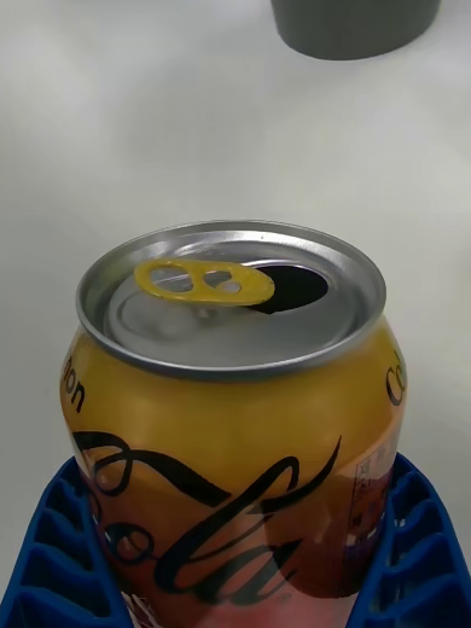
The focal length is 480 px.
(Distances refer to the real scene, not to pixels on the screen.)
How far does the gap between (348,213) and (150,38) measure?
1.131ft

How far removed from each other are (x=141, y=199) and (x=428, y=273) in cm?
23.6

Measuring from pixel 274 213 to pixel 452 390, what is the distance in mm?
179

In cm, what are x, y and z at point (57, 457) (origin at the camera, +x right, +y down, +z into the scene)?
(-11.3, 9.0, 30.5)

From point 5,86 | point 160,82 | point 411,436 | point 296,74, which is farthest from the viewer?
point 5,86

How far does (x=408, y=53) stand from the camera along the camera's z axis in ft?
1.349

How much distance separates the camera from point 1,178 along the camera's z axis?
1.497 ft

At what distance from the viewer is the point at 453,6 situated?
0.427m

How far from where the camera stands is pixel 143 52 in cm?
51.1

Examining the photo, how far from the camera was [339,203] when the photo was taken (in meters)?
0.354

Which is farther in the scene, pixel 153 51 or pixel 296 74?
pixel 153 51

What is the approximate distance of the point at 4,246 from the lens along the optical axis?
0.410m

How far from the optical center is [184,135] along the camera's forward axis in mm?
429

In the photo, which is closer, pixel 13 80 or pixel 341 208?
pixel 341 208

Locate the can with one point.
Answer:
(239, 435)

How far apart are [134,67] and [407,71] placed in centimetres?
28.3

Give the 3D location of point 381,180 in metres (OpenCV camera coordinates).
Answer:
(0.111, -0.102, 0.356)

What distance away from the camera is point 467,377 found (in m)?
0.276
